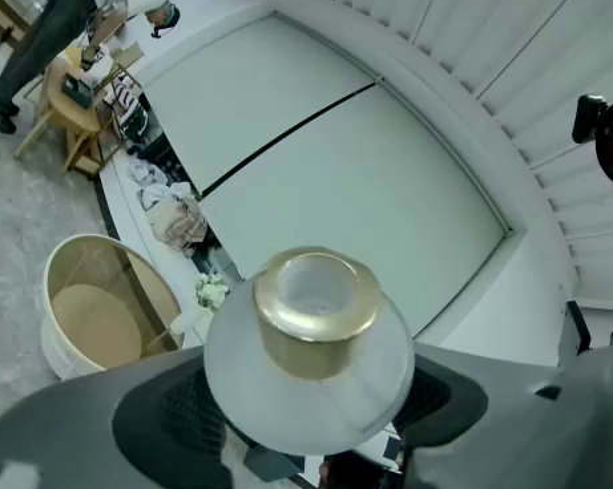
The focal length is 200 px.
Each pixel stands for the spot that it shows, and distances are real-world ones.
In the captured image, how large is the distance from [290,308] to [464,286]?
1.776 m

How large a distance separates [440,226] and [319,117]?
1.275m

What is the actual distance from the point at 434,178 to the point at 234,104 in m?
1.781

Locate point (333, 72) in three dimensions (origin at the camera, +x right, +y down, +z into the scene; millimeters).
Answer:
(242, -1591, 1508)

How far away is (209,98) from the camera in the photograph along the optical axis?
150.7 centimetres

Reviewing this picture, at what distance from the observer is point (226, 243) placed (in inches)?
53.62

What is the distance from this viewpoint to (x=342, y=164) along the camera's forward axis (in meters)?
1.410

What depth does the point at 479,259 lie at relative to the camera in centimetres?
131.1

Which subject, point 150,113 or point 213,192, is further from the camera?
point 150,113

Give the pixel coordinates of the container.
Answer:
(310, 356)

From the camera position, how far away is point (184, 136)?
4.810ft

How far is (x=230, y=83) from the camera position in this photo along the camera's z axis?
4.997 feet

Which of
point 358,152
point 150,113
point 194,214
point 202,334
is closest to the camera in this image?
point 202,334

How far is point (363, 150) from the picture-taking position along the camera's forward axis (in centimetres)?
141.9

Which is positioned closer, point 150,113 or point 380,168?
point 380,168

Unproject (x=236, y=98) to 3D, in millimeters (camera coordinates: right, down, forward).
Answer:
(-624, -1290, 1496)

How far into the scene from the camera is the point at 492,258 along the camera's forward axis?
128.7cm

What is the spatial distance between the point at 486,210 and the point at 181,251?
8.134 feet
